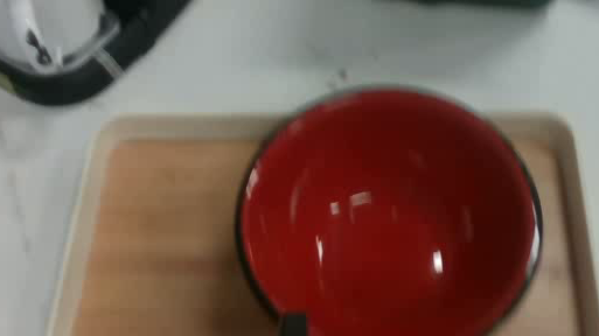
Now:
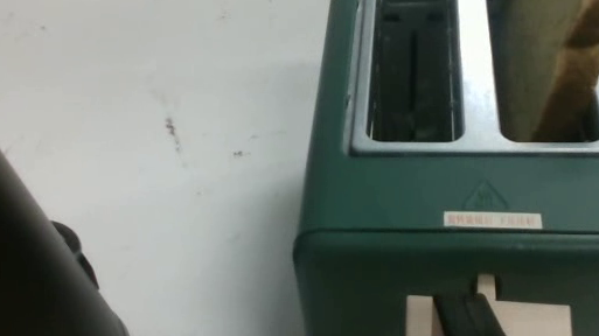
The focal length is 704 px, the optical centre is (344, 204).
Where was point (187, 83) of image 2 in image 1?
out of view
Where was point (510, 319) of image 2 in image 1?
out of view
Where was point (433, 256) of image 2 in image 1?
out of view
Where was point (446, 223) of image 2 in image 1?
out of view
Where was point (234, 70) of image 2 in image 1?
out of view
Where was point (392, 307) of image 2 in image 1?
out of view
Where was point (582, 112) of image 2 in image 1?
out of view
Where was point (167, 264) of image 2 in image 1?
out of view
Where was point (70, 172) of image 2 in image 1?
out of view
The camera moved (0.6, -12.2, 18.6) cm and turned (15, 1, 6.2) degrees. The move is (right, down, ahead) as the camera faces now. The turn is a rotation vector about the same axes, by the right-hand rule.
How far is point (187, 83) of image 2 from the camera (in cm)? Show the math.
Match in image 1: out of view, so can't triangulate
Estimated depth ≈ 53.7 cm
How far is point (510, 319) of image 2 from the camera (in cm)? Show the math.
Match in image 1: out of view, so can't triangulate
Estimated depth ≈ 21.2 cm
